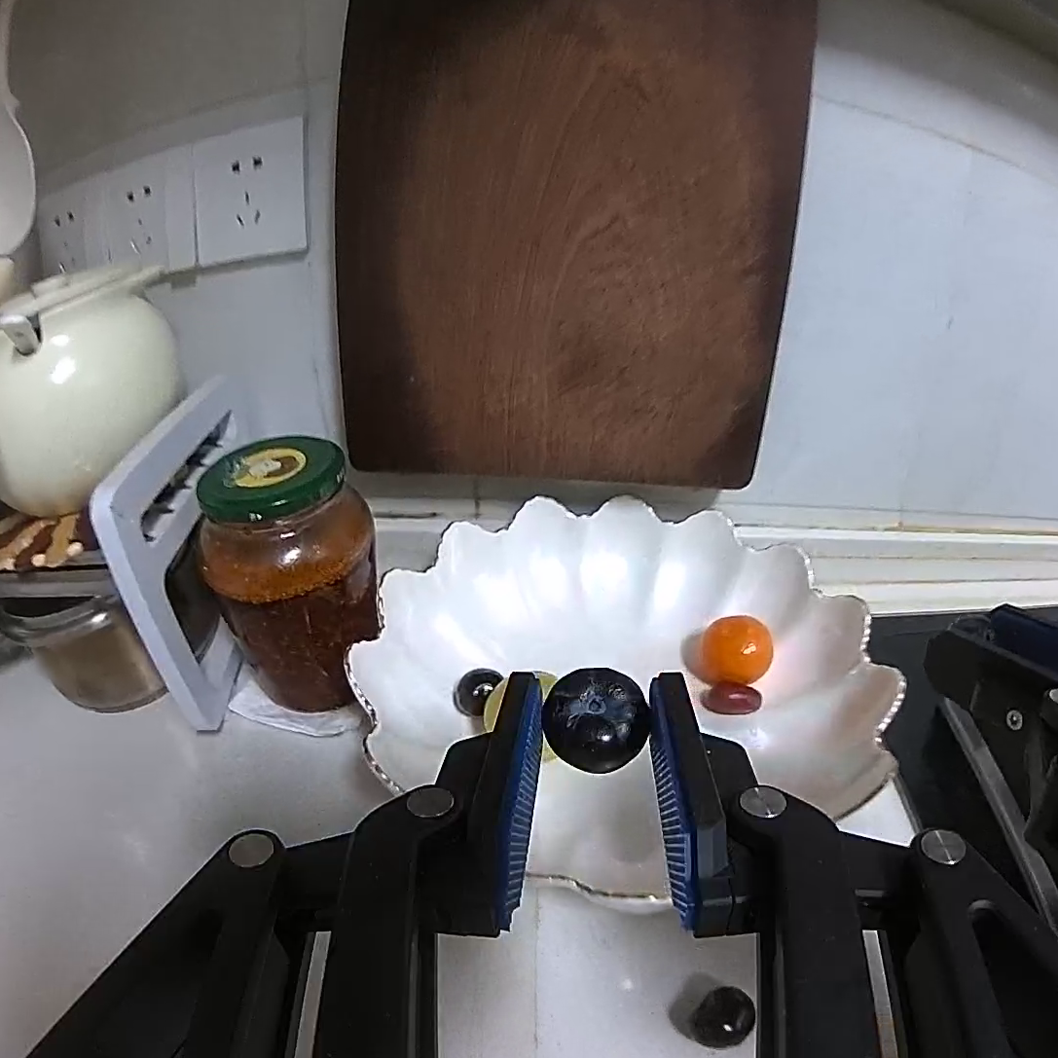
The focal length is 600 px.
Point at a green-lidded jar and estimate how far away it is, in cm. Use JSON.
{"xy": [285, 540], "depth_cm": 26.4}
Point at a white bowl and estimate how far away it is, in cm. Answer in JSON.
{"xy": [620, 589], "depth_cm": 40.9}
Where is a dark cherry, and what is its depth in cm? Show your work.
Pixel: (593, 711)
Edges: (596, 668), (596, 773)
Span in the image = 773 − 668 = 105 px
True span ≈ 2.2 cm
Depth = focal length × true span ÷ span in the image = 600 × 2.2 ÷ 105 = 12.6 cm
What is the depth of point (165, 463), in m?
0.252
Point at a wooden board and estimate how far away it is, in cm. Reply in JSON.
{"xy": [571, 110], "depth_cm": 26.2}
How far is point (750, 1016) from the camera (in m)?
0.179
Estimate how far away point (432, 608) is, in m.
0.341
